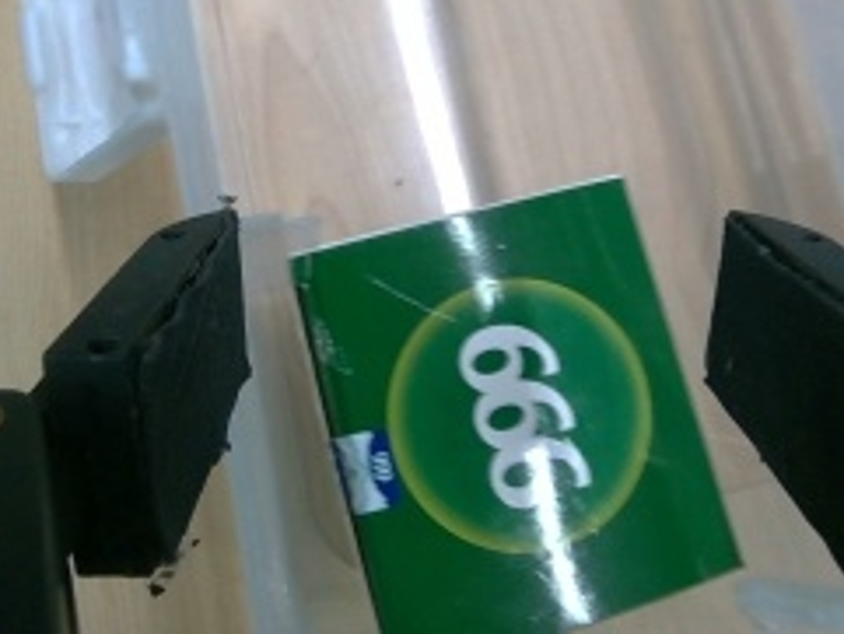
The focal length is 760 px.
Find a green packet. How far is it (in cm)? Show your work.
Position in the image: (541, 520)
Edge pixels: (342, 464), (682, 379)
Size in pixels = √((682 - 342)² + (464 - 379)²) = 350 px
True size ≈ 7.1 cm
Distance = focal length · true size / size in pixels = 760 · 7.1 / 350 = 15.4 cm
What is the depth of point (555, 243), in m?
0.160
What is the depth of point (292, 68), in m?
0.245
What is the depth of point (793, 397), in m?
0.083
